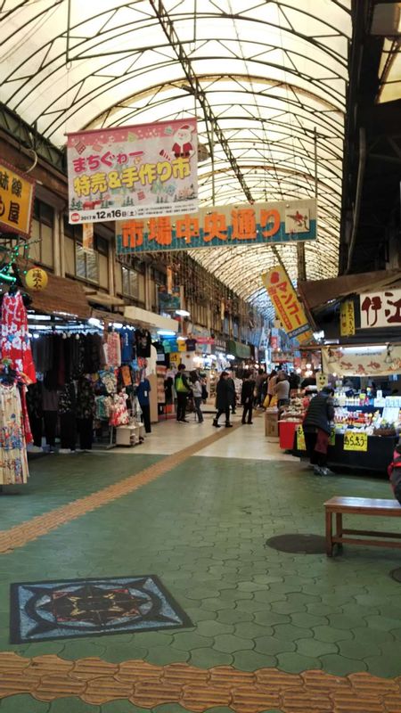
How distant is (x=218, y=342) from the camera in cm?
3672

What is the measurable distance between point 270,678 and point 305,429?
692 centimetres

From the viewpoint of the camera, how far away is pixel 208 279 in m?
36.7

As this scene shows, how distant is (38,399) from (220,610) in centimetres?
902

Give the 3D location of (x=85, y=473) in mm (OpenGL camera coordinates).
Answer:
(-1997, -2028, -10008)

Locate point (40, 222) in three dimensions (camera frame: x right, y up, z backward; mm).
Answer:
(-4485, 3761, -16219)

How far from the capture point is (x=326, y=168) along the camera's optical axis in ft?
69.2

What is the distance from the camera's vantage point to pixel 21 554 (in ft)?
18.1

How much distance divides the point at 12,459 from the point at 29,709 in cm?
543

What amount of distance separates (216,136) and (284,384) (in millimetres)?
9558

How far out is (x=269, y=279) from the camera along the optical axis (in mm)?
17094

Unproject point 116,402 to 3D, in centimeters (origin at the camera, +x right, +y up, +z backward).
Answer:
(-190, -104, -1306)

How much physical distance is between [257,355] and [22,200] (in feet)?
173

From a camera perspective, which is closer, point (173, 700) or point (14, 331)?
point (173, 700)

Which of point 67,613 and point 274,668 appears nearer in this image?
point 274,668

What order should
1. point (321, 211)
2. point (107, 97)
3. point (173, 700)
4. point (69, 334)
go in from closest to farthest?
point (173, 700) < point (69, 334) < point (107, 97) < point (321, 211)

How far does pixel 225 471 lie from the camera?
1036cm

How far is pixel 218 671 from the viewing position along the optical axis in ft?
10.9

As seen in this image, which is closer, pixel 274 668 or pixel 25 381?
pixel 274 668

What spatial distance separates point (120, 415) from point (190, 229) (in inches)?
184

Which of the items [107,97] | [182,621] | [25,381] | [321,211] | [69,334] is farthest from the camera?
[321,211]

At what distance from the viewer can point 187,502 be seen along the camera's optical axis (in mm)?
7797

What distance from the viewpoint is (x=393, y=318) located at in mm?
8961
